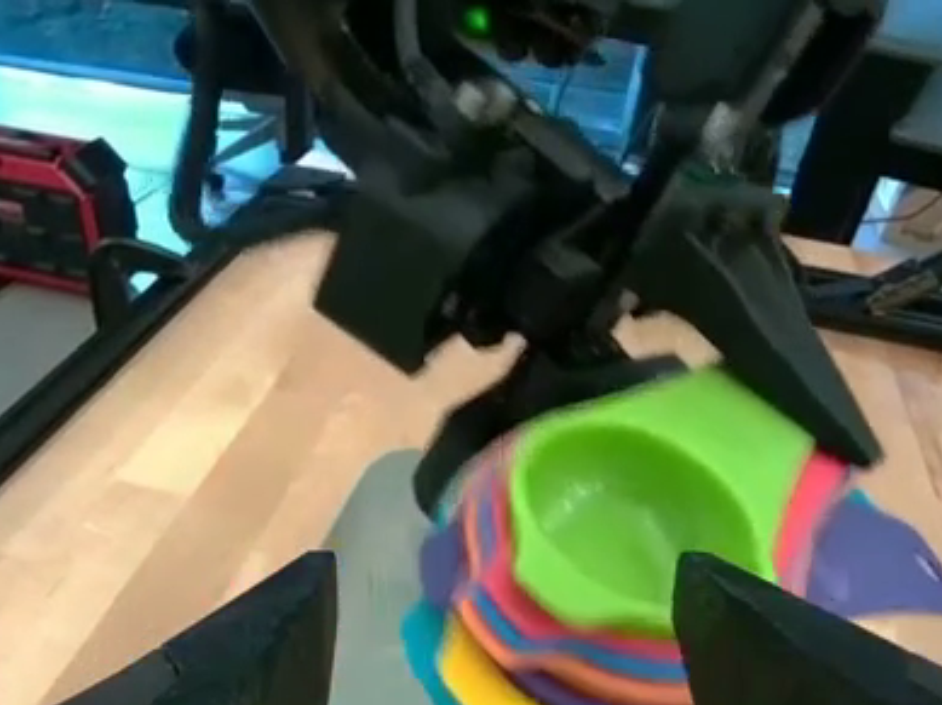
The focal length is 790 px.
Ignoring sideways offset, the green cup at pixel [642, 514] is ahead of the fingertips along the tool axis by 0.064 m.
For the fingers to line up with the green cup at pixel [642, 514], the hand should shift 0.037 m right.
